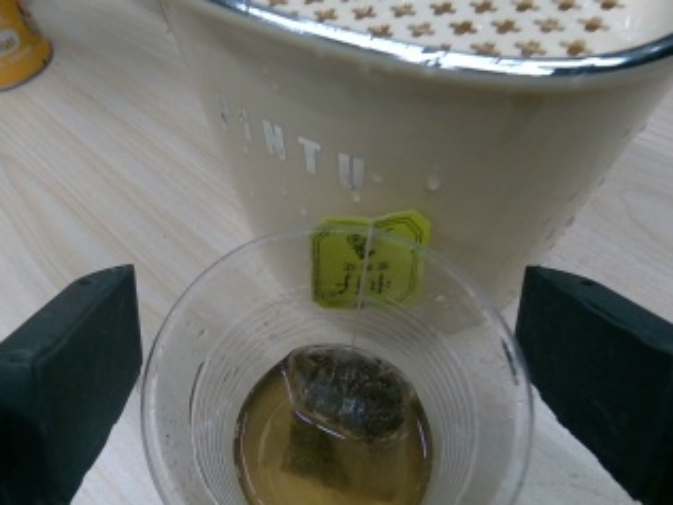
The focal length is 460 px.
The yellow tag at <369, 269> is approximately 2.5 centimeters in width.
The estimated depth of the cup at <260, 307> from the camera is 12.0 centimeters.
From the viewpoint of this photo, the yellow tag at <369, 269> is 11.2 centimeters away.
